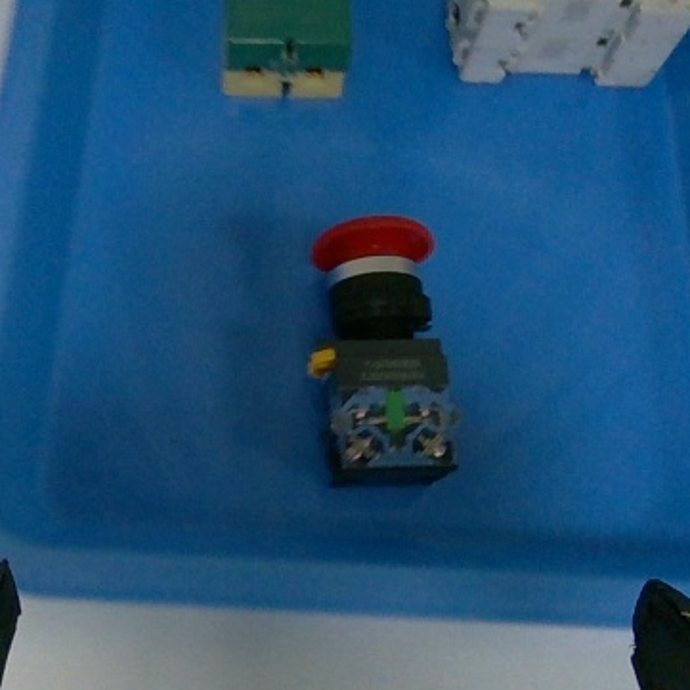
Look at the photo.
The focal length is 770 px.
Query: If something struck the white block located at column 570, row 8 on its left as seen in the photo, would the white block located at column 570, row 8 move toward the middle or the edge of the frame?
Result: the edge
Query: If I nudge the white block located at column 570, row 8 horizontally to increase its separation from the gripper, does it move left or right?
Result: right
